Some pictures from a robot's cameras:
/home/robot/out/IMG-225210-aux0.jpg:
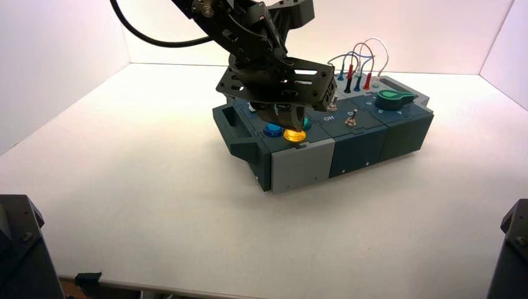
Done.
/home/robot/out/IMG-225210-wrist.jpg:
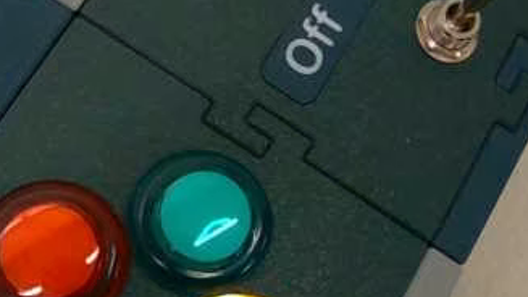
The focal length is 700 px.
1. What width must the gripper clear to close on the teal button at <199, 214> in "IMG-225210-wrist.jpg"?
3.1 cm.
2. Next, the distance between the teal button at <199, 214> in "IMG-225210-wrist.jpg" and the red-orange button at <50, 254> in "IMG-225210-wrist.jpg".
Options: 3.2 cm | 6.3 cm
3.2 cm
